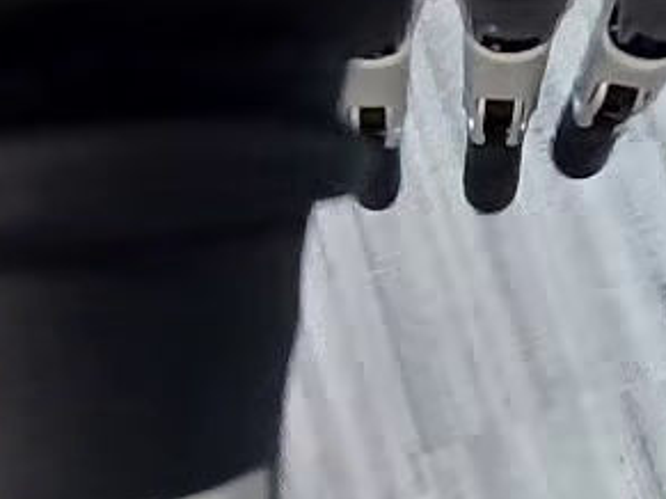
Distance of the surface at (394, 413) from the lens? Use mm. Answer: 700 mm
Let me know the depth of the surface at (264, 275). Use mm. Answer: 65 mm
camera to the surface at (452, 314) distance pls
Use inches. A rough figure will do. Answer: 27 in
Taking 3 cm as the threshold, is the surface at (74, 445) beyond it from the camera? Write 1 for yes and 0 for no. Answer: 1
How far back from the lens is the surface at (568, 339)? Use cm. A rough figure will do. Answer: 62 cm
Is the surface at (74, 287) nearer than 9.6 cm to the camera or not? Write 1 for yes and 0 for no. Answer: 1
